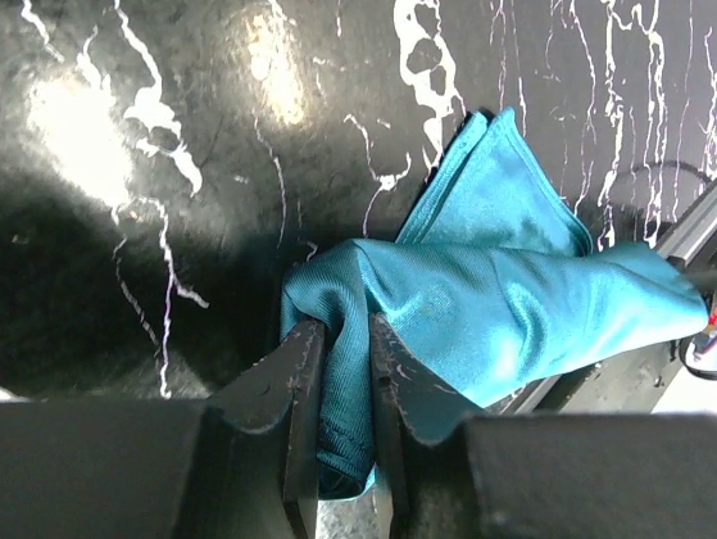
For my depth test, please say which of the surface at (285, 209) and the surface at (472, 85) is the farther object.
the surface at (472, 85)
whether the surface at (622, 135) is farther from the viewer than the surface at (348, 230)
yes
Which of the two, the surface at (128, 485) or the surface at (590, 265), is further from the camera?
the surface at (590, 265)
